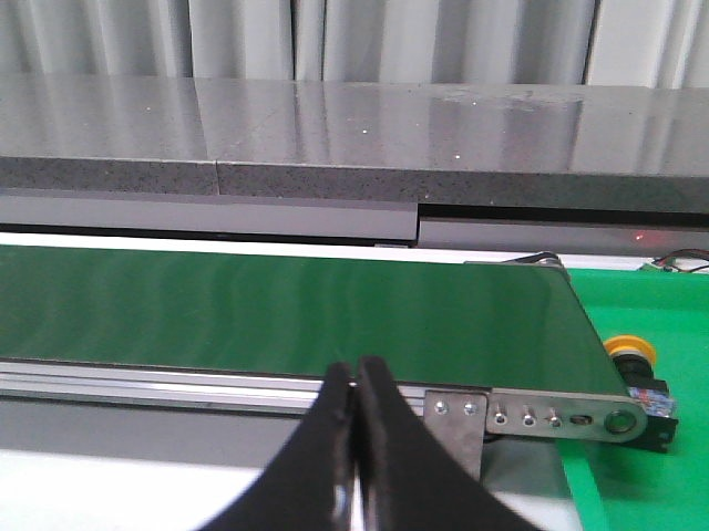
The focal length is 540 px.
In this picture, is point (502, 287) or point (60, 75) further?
point (60, 75)

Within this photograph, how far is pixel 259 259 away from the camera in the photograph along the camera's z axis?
16.96 inches

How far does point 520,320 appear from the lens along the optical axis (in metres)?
0.349

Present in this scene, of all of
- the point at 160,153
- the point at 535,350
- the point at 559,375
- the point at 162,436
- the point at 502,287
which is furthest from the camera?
the point at 160,153

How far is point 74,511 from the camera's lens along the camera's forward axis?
30.4 cm

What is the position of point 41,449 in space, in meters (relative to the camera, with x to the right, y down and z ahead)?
(-0.199, 0.123, 0.343)

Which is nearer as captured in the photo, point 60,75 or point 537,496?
point 537,496

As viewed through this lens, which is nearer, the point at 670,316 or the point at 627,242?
the point at 670,316

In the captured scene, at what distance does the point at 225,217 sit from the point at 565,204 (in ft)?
1.213

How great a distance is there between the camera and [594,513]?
0.261 meters

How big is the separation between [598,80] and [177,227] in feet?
2.745

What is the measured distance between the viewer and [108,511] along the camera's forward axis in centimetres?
30.4

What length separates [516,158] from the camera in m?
0.593

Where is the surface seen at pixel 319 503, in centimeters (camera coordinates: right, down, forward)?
(-0.5, 3.0, 6.6)

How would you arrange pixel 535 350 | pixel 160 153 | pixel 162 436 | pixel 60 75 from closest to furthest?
pixel 535 350
pixel 162 436
pixel 160 153
pixel 60 75

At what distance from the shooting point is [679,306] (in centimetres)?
48.1

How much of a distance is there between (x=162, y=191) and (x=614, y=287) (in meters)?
0.465

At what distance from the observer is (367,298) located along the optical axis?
37.7 cm

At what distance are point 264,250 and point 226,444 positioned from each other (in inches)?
11.12

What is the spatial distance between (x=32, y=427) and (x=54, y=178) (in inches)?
12.99

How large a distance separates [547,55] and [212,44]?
643 millimetres

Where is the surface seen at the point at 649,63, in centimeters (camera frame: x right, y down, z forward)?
(54.0, -35.4, 101.6)

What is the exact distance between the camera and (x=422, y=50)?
102.8 centimetres
